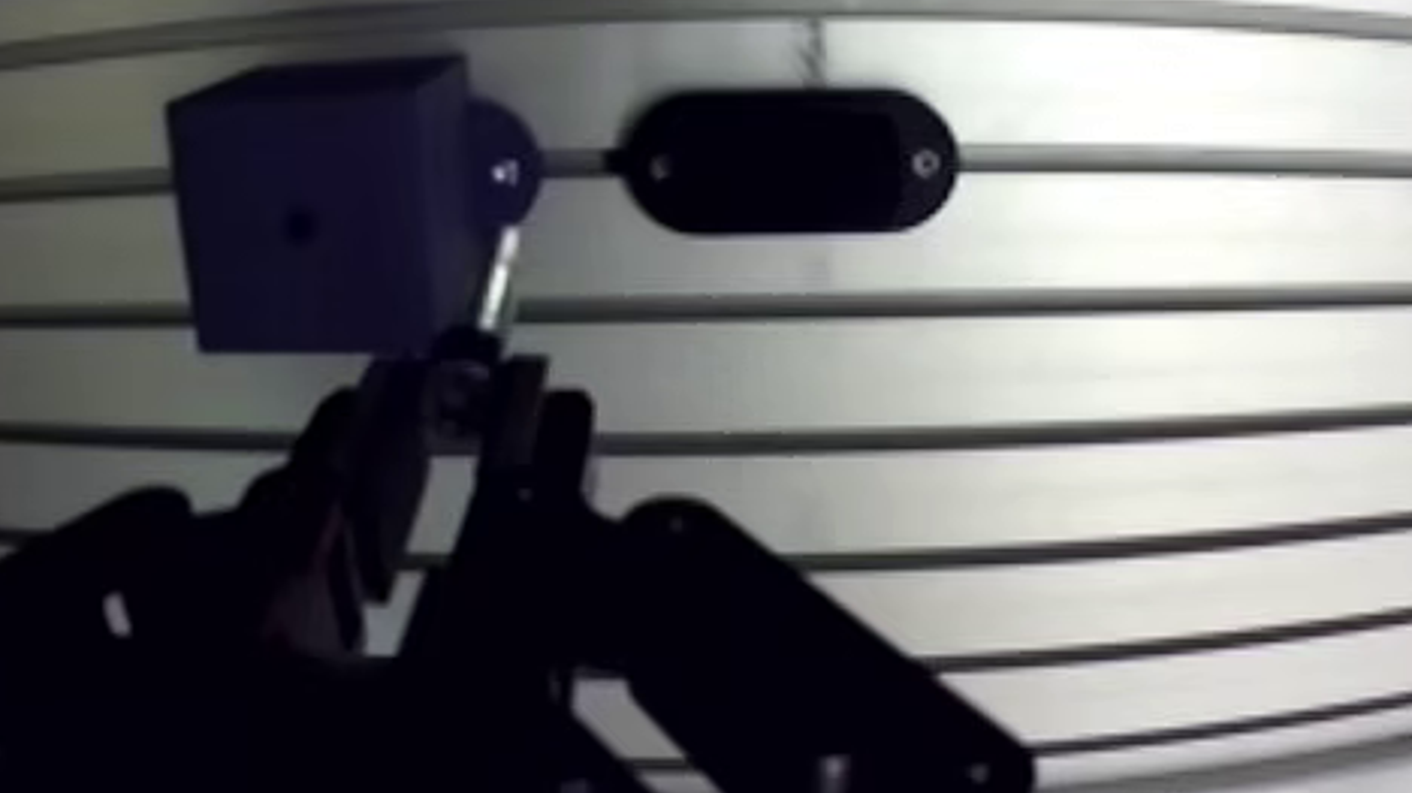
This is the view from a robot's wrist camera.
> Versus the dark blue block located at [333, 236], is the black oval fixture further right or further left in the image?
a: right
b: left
a
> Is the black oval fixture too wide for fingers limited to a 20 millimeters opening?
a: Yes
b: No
a
